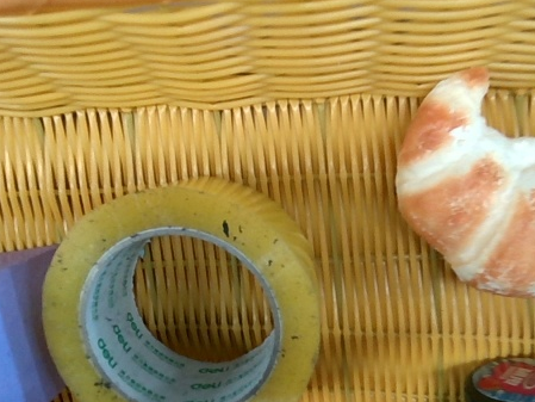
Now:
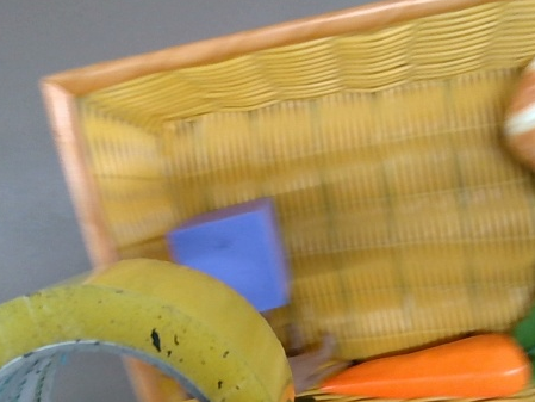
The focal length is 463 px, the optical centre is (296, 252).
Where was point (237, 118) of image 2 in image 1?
[16, 126]
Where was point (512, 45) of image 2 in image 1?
[409, 62]
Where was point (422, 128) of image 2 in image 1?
[286, 168]
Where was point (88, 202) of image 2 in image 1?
out of view
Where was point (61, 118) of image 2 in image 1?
out of view
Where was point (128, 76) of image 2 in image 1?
out of view
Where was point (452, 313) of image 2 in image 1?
out of view
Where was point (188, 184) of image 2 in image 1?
out of view
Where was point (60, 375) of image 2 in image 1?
out of view
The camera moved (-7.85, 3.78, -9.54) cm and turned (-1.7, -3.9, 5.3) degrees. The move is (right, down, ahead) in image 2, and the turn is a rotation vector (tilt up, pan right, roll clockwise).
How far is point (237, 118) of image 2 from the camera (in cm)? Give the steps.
Same point in image 1: (16, 126)
Lens distortion: small
With the camera's turn undone = (16, 126) rotated by (1.7, 3.9, -5.3) degrees = (45, 141)
Disparity in x = 45 - 237 = -192 px
Pixels from centre = 45 - 296 = -251 px
Depth = (focal length * move right - pixels from centre * move ahead) / disparity = (463 * (-7.85) - (-251) * (-9.54)) / (-192) = (-3634.55 - 2394.54) / (-192) = -6029.09 / (-192) = 31.4 cm
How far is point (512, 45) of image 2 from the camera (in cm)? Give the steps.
Same point in image 1: (409, 62)
Lens distortion: small
With the camera's turn undone = (409, 62) rotated by (1.7, 3.9, -5.3) degrees = (425, 31)
Disparity in x = 425 - 512 = -87 px
Pixels from centre = 425 - 296 = 129 px
Depth = (focal length * move right - pixels from centre * move ahead) / disparity = (463 * (-7.85) - 129 * (-9.54)) / (-87) = (-3634.55 - (-1230.66)) / (-87) = -2403.89 / (-87) = 27.6 cm
